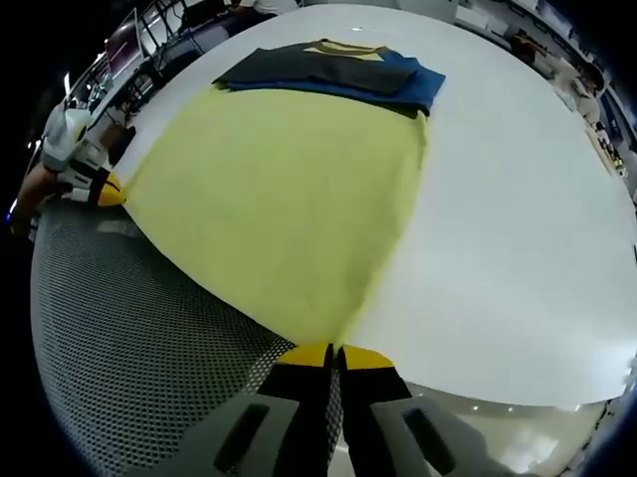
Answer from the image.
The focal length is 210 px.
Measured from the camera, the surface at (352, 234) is 148 millimeters away.
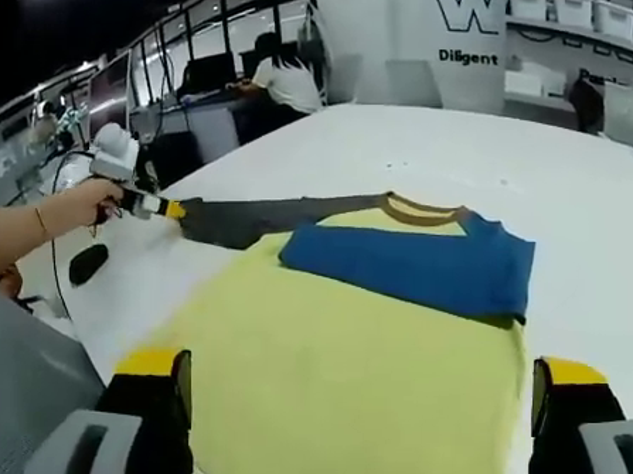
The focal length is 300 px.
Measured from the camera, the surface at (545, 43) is 1485 millimeters away.
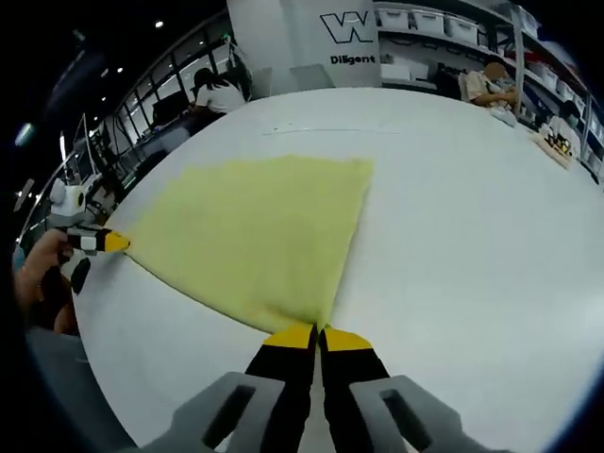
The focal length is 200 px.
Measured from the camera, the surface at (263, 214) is 198 millimeters away.
